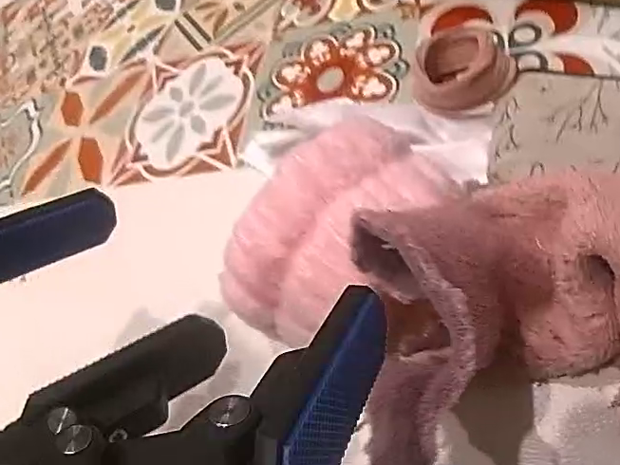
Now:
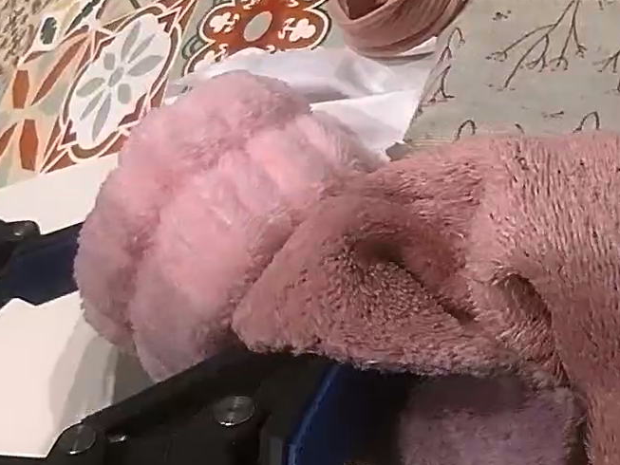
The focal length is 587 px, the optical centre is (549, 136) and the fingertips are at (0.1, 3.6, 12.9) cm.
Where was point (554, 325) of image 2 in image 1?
[617, 286]
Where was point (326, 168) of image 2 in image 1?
[437, 192]
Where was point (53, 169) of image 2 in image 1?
[124, 184]
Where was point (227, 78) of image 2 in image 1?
[355, 121]
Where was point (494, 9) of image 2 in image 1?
[539, 85]
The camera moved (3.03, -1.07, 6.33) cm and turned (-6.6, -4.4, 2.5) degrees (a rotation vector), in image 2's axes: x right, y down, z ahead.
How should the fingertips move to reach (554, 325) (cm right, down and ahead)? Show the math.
Match in image 1: (617, 286)
Lens distortion: small
With the camera's turn undone = (617, 286) rotated by (6.6, 4.4, -2.5) degrees = (666, 213)
Shift in x = 666 - 554 = 112 px
Pixels from centre = 666 - 549 = 117 px
Depth = (focal length * move right - pixels from centre * move ahead) / shift = (587 * 3.03 - 117 * 6.33) / 112 = (1778.61 - 740.61) / 112 = 1038 / 112 = 9.3 cm
Right of the camera = (x - centre x) * depth / focal length = (554 - 549) * 9.3 / 587 = 0.1 cm
Down from the camera = (y - centre y) * depth / focal length = (325 - 136) * 9.3 / 587 = 3.0 cm
From the fingertips = (right, down, depth) - fingertips = (0.1, 3.0, 9.3) - (0.1, 3.6, 12.9) = (0.0, -0.6, -3.6) cm
Between the fingers? maybe
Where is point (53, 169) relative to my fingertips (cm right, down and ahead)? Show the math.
Match in image 1: (124, 184)
Lens distortion: too large to triangulate
Estimated depth ≈ 20.0 cm
Right of the camera ≈ -23.1 cm
Down from the camera ≈ 1.5 cm
From the fingertips = (right, down, depth) - fingertips = (-23.1, 1.5, 20.0) - (0.1, 3.6, 12.9) = (-23.2, -2.1, 7.1) cm
Between the fingers? no
